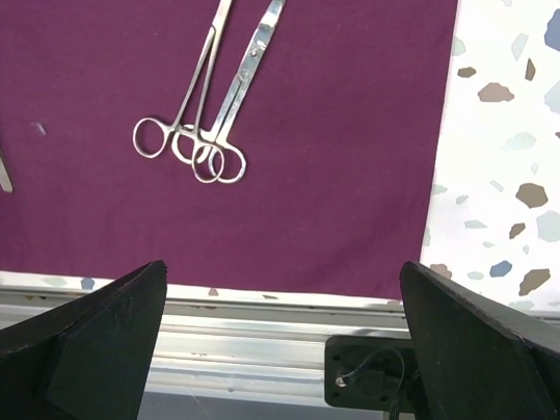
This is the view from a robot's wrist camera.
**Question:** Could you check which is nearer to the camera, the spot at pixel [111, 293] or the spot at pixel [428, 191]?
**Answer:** spot at pixel [111, 293]

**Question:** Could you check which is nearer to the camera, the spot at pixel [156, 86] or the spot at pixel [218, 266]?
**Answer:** spot at pixel [156, 86]

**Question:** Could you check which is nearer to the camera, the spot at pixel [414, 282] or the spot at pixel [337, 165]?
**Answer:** spot at pixel [414, 282]

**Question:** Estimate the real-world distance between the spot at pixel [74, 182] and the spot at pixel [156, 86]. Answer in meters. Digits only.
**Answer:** 0.103

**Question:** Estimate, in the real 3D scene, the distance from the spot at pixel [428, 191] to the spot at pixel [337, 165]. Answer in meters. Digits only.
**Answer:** 0.065

